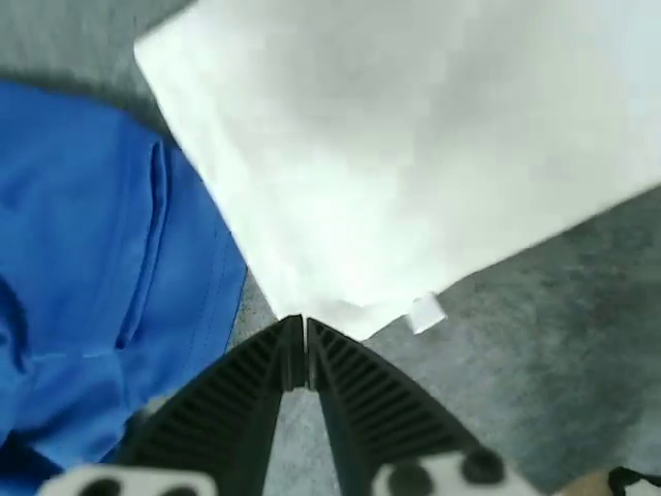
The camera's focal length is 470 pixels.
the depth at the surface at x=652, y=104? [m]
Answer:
Roughly 0.176 meters.
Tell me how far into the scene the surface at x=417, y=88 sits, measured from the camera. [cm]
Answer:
The surface at x=417, y=88 sits about 18.1 centimeters away.
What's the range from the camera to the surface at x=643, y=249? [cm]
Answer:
About 19.2 centimeters from the camera.
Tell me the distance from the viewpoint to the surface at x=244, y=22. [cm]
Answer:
Around 17.9 centimeters.
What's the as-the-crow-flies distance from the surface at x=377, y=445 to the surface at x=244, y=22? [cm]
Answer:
My estimate is 16.0 centimeters.
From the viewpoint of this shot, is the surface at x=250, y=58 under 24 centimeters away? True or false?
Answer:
true
